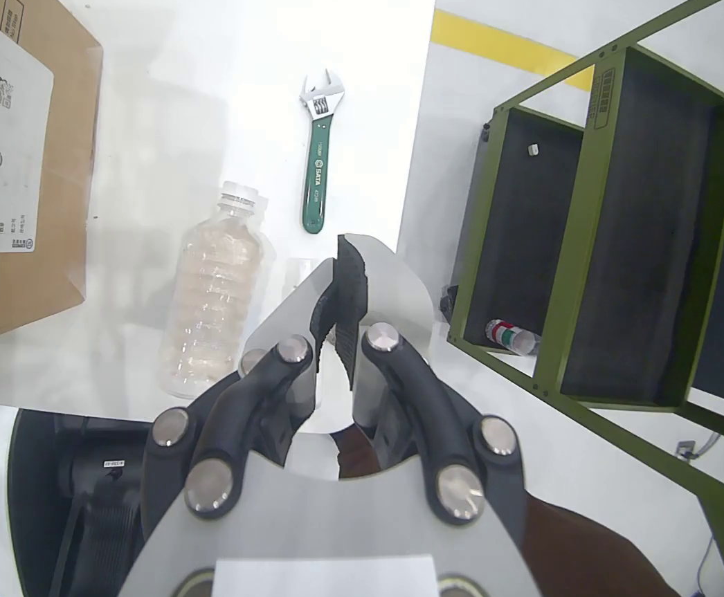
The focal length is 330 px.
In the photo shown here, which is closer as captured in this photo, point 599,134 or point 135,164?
point 135,164

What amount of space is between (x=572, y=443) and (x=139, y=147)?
1557 mm

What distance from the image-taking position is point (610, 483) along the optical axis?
1.377 metres

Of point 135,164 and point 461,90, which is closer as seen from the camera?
point 135,164

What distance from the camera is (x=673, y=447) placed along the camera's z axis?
1459 mm

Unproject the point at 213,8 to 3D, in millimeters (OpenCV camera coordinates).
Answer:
(-138, -267, 261)

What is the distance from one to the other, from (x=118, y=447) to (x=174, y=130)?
2.334ft

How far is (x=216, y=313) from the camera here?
1.040 feet

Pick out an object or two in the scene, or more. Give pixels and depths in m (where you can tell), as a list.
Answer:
- adjustable wrench (320, 149): 0.301 m
- clear plastic bottle (217, 282)

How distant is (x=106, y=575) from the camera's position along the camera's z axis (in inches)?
23.05

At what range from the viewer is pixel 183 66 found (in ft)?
0.871

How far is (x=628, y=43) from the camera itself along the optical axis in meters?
0.512

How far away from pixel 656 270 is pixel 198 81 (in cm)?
88.1

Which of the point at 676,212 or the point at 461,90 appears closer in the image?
the point at 676,212

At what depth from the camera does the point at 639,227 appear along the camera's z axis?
65.3cm

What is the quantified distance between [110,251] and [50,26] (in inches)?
7.09

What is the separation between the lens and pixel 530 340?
859 mm

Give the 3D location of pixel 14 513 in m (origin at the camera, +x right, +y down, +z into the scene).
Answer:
(-0.606, 0.384, 0.524)
